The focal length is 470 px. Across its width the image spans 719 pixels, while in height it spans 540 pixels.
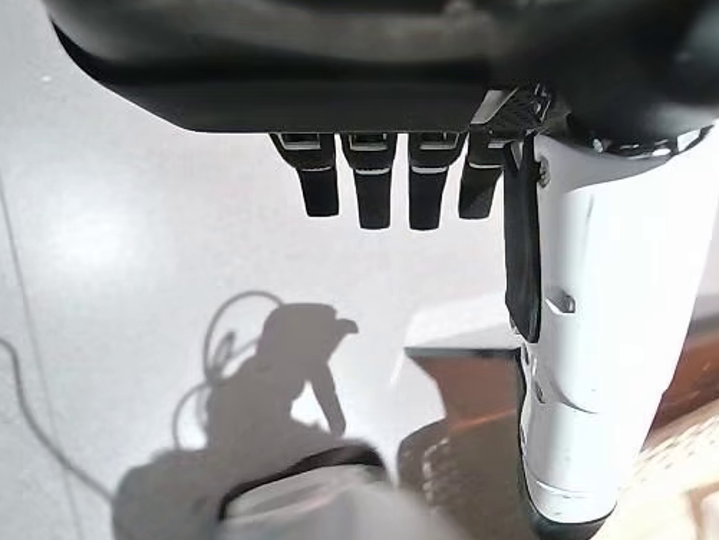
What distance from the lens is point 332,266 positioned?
0.63 m

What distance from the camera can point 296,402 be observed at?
57.3 cm

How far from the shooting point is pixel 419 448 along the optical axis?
1.900ft

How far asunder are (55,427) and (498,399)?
516 mm

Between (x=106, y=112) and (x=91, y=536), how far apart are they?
0.50 m

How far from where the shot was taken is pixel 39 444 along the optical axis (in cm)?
52.0

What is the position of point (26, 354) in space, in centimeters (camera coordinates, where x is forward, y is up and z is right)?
(54.2, -9.1, -36.2)

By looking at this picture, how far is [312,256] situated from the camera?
630mm

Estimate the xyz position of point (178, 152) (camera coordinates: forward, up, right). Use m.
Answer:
(0.640, 0.157, -0.241)

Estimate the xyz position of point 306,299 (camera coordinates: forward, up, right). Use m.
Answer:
(0.612, -0.038, -0.068)

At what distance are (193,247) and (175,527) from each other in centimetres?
31.5

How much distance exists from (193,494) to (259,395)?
4.70 inches

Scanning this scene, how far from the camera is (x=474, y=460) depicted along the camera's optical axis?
0.59 meters

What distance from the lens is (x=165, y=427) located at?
21.41 inches

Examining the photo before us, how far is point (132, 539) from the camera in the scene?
1.666ft

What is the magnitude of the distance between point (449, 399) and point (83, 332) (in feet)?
1.46

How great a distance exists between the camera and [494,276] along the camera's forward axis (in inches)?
26.26

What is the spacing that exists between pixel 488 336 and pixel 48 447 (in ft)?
1.73
